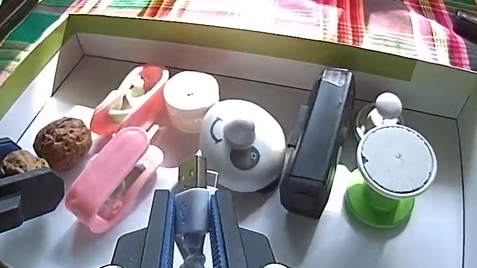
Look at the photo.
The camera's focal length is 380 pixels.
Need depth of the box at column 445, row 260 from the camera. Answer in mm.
122 mm.
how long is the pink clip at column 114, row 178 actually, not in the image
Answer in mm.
47 mm.
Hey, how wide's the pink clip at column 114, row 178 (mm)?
26 mm.
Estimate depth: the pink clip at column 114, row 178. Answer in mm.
151 mm.
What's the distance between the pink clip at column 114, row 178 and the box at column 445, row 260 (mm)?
148 mm.
